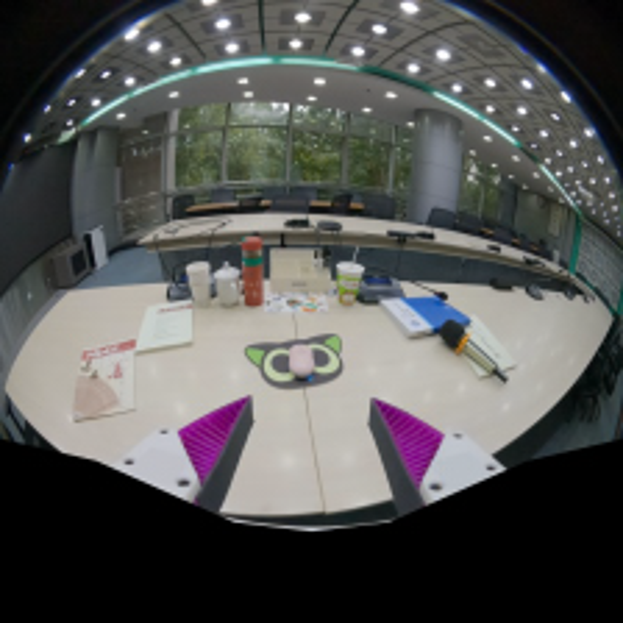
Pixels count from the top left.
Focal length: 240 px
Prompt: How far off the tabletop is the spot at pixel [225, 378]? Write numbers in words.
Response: zero centimetres

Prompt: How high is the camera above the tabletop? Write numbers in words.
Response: forty centimetres

